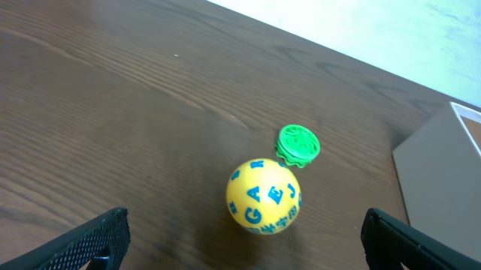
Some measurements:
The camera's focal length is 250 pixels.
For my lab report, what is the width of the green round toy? Looks like 0.050 metres.
